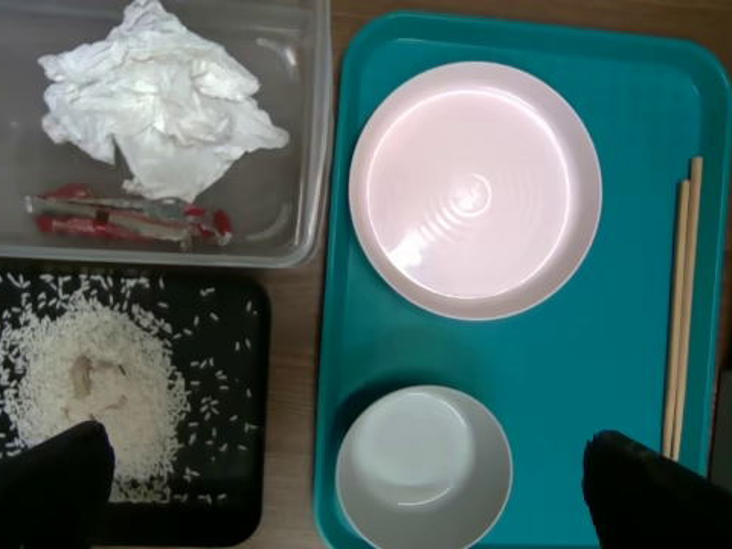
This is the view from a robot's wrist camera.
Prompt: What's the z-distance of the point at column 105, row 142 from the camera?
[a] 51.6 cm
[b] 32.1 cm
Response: b

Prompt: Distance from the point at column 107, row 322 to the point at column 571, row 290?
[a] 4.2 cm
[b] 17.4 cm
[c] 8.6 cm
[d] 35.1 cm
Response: d

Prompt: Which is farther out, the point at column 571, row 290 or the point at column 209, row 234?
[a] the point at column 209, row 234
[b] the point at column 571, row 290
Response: b

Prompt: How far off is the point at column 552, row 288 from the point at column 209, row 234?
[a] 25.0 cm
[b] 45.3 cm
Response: a

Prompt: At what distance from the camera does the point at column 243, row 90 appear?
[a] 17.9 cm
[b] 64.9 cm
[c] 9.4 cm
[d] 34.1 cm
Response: d

